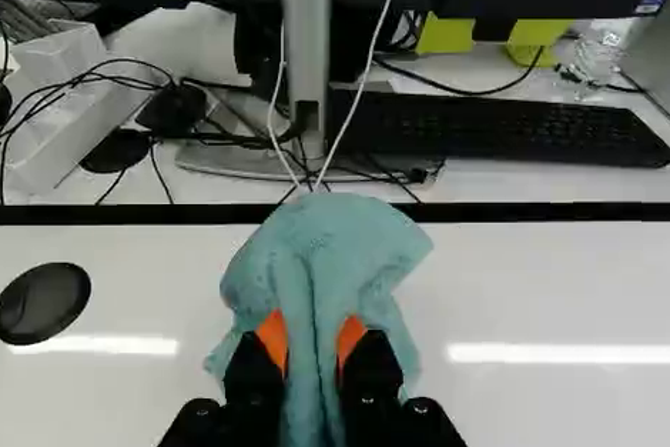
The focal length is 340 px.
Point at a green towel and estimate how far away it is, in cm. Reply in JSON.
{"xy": [330, 257], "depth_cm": 14.8}
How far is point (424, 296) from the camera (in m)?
0.337
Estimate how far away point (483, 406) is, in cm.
28.1
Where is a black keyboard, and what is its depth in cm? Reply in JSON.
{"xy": [392, 124], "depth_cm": 42.8}
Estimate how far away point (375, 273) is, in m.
0.155
